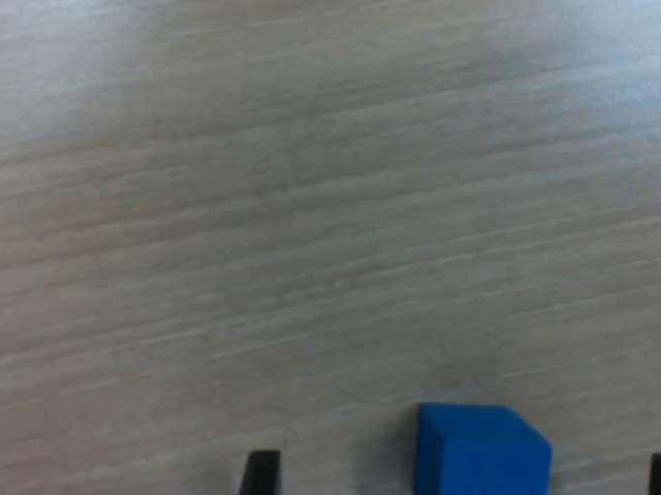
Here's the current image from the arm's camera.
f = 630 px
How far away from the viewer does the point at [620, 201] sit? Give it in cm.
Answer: 16.9 cm
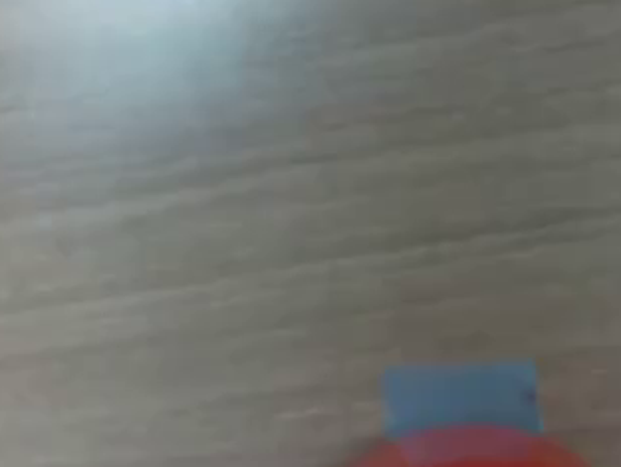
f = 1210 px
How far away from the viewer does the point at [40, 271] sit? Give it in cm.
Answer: 27.1 cm
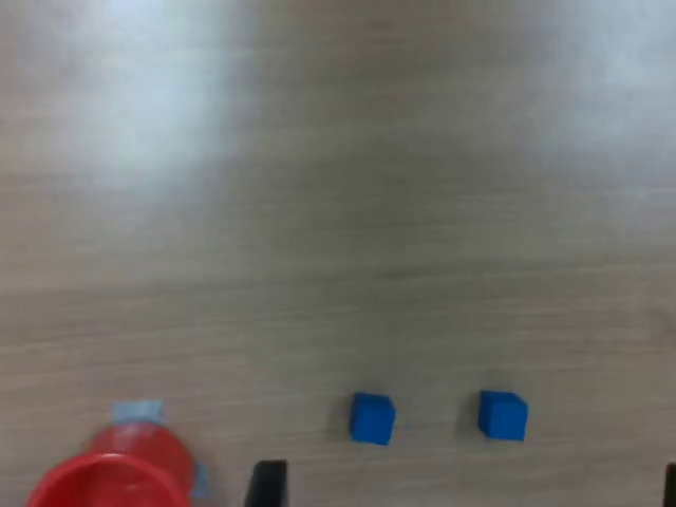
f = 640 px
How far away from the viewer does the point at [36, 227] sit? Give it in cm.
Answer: 42.7 cm
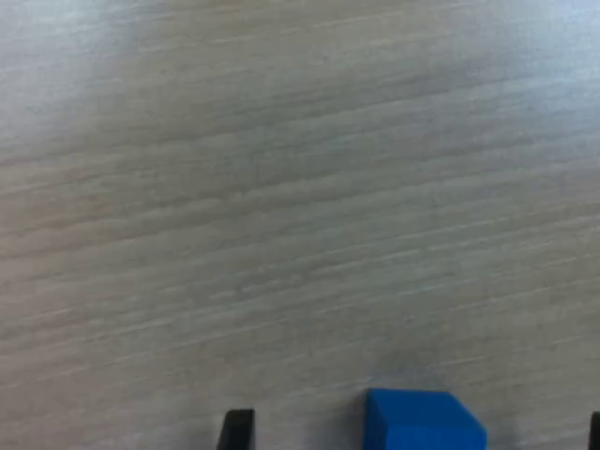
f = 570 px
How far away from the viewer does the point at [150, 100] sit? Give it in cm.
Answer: 15.7 cm
